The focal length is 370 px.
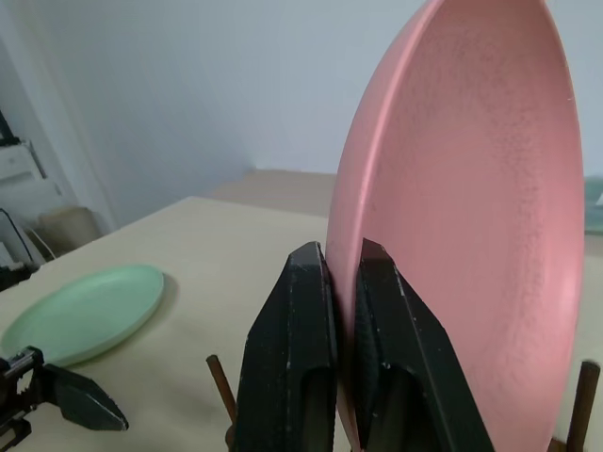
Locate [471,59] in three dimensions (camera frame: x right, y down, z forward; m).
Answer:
(0.065, -0.062, 0.138)

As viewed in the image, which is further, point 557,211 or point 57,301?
point 57,301

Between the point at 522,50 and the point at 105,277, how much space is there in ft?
1.914

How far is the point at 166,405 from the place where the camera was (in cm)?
32.1

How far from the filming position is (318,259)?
2.98 inches

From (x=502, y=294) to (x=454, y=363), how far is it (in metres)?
0.144

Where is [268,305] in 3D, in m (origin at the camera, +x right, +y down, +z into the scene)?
(-0.005, 0.015, 0.069)

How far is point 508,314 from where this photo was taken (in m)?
0.185

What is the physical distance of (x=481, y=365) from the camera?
0.556 feet

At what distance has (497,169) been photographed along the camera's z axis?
17.2 centimetres

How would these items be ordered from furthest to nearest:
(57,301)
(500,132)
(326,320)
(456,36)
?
(57,301), (500,132), (456,36), (326,320)

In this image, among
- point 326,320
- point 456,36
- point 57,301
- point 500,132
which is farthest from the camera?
point 57,301

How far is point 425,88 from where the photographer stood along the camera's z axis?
0.403 ft

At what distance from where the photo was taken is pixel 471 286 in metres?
0.168

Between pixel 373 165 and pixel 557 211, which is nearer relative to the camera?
pixel 373 165

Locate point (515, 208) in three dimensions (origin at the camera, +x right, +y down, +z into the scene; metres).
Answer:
(0.110, -0.009, 0.185)

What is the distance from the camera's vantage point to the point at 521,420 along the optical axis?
0.540ft

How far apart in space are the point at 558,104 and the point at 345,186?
0.504 feet

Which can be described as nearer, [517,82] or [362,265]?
[362,265]

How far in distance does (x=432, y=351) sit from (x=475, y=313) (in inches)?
4.94

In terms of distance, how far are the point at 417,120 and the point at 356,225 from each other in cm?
6.9

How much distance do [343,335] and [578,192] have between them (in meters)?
0.179

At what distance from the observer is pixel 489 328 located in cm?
17.7
